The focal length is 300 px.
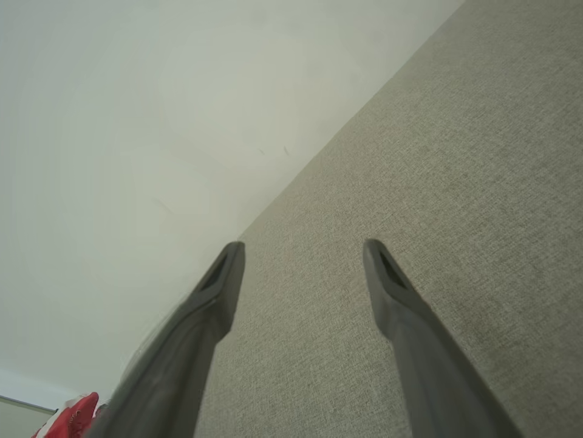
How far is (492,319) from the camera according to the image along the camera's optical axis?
13.0 cm

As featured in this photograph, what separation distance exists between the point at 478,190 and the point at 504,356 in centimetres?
9.5

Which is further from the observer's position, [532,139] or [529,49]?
[529,49]

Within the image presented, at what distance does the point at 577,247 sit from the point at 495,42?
202mm

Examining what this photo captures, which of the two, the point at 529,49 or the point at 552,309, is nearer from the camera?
the point at 552,309

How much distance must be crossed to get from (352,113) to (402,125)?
0.306 metres

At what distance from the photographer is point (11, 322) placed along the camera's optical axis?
827mm

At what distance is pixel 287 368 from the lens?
213mm

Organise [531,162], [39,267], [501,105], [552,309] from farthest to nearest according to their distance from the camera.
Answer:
1. [39,267]
2. [501,105]
3. [531,162]
4. [552,309]

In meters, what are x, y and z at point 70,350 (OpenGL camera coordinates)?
(-0.657, -0.390, -0.894)

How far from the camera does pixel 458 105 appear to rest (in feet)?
0.747

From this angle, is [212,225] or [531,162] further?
[212,225]

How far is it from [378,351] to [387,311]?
0.101 m

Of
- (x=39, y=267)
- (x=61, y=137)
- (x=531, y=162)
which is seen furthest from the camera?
(x=39, y=267)

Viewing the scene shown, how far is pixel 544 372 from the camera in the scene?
10.5 centimetres

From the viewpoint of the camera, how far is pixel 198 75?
0.526 meters

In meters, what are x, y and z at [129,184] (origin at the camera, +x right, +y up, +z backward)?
(-0.323, 0.068, -0.630)

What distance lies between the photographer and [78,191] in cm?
63.4

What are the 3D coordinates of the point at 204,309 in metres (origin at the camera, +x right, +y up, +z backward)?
(-0.023, -0.024, -0.081)

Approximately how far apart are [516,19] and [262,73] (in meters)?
0.380

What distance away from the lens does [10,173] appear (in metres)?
0.605

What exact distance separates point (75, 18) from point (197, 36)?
175 mm

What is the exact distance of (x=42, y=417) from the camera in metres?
1.016
